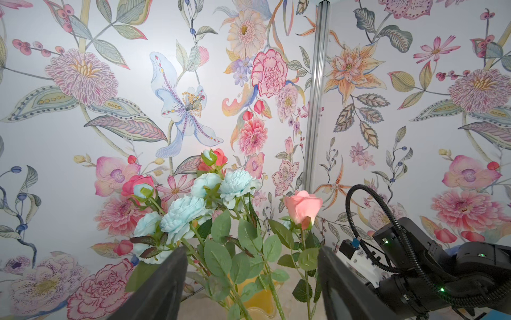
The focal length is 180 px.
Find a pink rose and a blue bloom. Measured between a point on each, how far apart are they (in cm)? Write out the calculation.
Pink rose: at (302, 203), depth ~ 29.0 cm
Blue bloom: at (238, 182), depth ~ 29.5 cm
Gap across the image ~ 10.8 cm
Depth gap = 29.5 - 29.0 = 0.5 cm
Straight-line distance = sqrt(gap across the image**2 + depth gap**2) = sqrt(10.8**2 + 0.5**2) = 10.8 cm
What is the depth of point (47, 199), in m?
0.352
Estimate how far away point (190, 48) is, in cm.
45.8
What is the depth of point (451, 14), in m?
0.458
